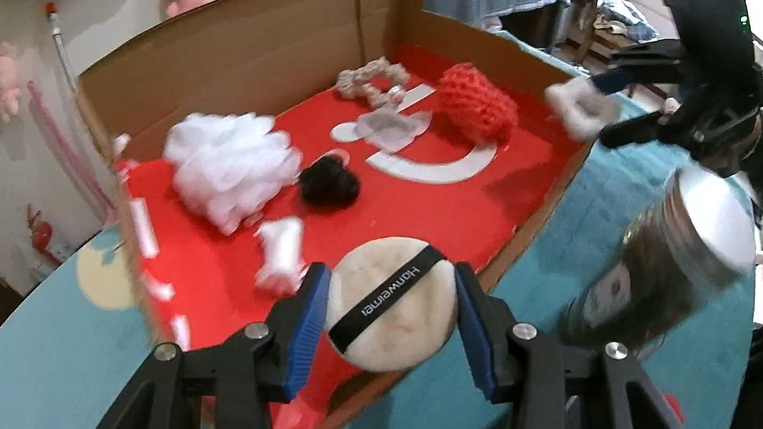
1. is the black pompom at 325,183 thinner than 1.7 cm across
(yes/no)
no
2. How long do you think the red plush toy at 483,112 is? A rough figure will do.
8 cm
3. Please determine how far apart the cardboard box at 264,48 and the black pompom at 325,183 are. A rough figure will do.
15 cm
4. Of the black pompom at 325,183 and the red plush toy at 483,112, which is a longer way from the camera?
the red plush toy
